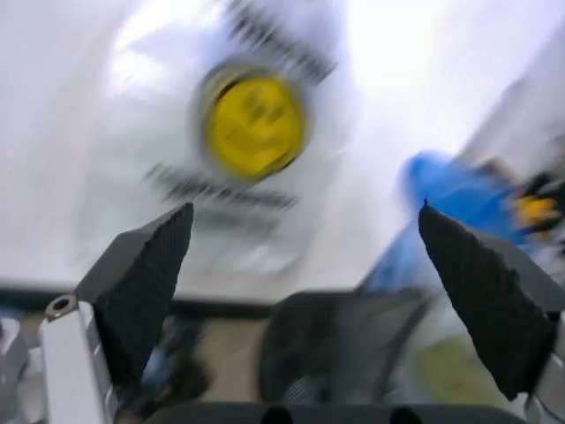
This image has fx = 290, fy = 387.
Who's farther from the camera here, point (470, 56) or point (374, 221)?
point (374, 221)
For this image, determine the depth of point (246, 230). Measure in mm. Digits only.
459
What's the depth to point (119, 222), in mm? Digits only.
334
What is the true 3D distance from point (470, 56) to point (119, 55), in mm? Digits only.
566
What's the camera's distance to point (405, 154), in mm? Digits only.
597
